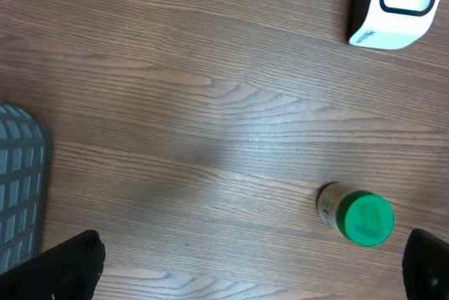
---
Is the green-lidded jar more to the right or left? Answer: Right.
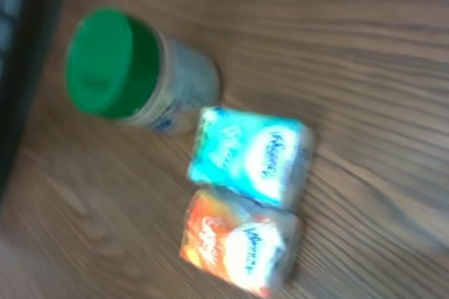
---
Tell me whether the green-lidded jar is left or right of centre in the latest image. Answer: Left.
